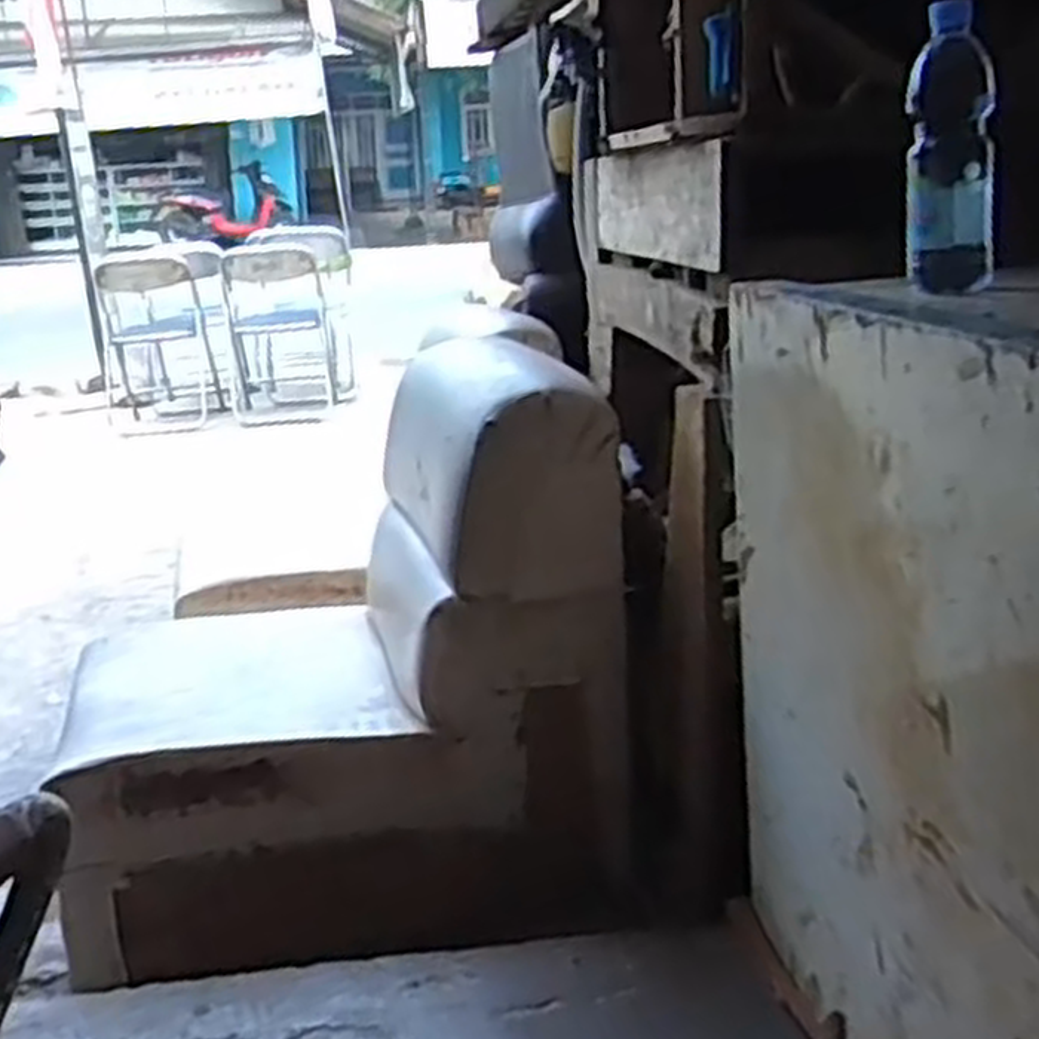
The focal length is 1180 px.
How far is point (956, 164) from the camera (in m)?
0.976
